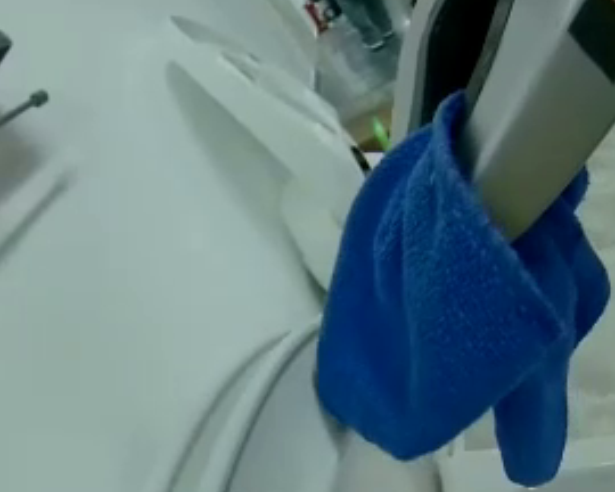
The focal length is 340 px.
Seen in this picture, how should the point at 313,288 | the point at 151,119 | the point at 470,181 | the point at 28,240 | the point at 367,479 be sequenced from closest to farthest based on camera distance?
the point at 470,181
the point at 367,479
the point at 28,240
the point at 151,119
the point at 313,288

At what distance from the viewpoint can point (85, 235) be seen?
37.6cm

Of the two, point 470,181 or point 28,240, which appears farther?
point 28,240

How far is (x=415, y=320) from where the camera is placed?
0.331ft

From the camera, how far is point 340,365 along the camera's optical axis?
0.447ft

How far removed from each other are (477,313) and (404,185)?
1.67 inches

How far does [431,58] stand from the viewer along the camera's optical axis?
0.437ft

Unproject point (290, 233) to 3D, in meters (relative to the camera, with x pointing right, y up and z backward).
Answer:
(-0.045, 0.035, -0.962)

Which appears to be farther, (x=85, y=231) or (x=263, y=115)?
(x=263, y=115)

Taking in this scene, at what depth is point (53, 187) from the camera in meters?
0.359

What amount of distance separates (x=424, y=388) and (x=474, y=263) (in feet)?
0.155

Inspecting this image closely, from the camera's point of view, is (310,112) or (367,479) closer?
(367,479)

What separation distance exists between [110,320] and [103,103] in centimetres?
37.0

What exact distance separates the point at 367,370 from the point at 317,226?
705mm

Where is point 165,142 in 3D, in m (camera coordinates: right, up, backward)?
(-0.251, 0.201, -0.605)

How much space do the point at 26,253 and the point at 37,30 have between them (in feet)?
1.319

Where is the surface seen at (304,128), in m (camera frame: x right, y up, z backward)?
(-0.001, 0.215, -0.649)

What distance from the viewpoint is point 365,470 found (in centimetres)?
20.9

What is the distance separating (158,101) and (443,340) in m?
0.709

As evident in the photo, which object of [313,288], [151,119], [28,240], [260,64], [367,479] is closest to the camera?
[367,479]

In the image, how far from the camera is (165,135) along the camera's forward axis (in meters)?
0.614

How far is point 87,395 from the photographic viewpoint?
294 millimetres

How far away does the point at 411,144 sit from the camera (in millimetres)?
106
